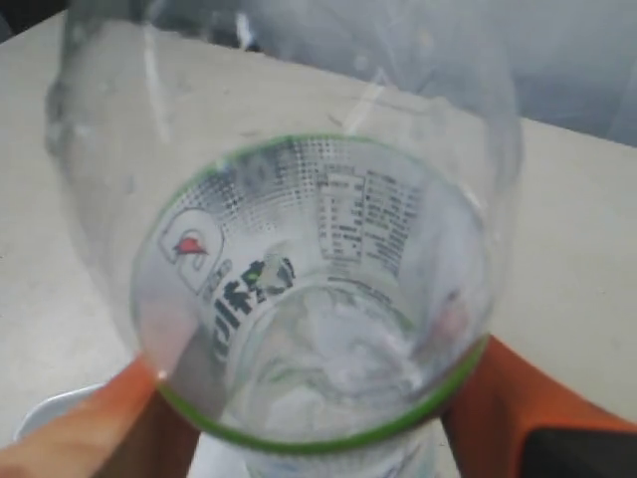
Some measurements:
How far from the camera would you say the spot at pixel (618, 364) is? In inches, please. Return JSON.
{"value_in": 13.3}
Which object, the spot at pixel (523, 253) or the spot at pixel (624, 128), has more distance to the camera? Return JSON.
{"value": "spot at pixel (624, 128)"}
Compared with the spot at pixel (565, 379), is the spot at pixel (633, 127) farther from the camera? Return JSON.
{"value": true}
